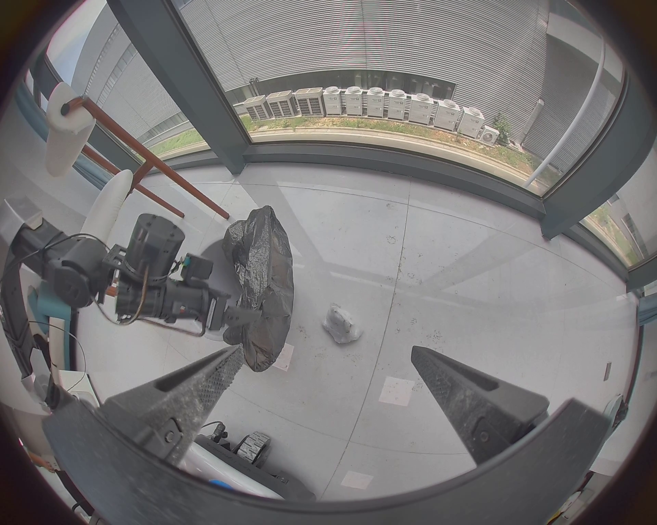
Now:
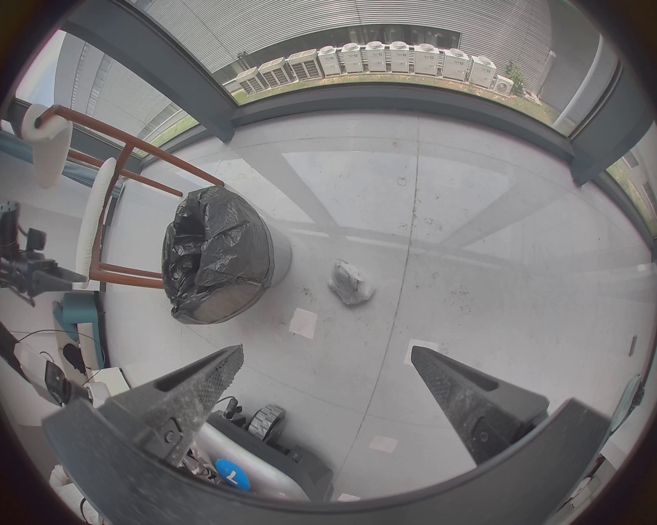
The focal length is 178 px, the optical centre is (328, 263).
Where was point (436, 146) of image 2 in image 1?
[423, 210]
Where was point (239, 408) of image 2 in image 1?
[225, 434]
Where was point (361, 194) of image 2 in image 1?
[356, 248]
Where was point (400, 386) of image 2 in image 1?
[381, 416]
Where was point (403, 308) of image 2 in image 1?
[385, 348]
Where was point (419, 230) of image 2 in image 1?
[402, 283]
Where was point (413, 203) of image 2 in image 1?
[399, 259]
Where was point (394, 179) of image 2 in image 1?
[385, 237]
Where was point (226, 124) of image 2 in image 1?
[237, 157]
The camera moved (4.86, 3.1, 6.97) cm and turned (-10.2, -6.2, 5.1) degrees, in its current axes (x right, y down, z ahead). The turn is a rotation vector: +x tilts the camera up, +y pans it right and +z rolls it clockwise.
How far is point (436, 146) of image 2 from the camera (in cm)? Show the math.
Match in image 1: (423, 210)
Lens distortion: too large to triangulate
Estimated depth ≈ 41.1 cm
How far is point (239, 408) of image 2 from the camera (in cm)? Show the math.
Match in image 1: (225, 434)
Lens distortion: too large to triangulate
Estimated depth ≈ 44.2 cm
